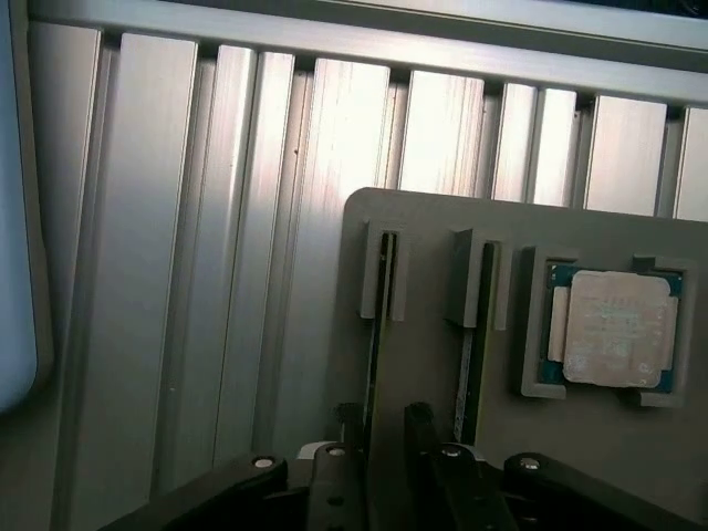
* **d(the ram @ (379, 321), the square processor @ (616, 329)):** 9 cm
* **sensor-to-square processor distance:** 16 cm
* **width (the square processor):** 4 cm
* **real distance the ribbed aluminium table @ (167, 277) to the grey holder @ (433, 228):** 11 cm
